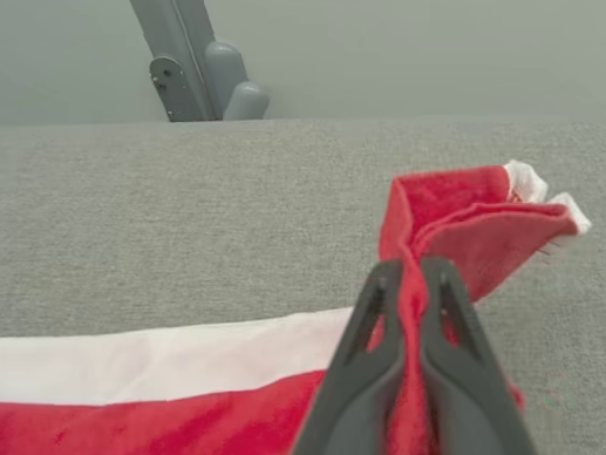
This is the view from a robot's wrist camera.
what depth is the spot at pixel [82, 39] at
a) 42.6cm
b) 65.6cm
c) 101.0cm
b
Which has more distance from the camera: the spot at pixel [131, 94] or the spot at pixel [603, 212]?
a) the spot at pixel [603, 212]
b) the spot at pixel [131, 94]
b
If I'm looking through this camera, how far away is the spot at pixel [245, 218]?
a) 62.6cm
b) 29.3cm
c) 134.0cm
b
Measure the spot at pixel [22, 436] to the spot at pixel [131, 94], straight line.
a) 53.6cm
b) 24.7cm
a
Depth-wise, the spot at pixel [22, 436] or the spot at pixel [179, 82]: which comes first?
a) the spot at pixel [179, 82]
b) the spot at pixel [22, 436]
b
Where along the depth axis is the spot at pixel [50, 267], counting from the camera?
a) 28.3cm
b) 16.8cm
a
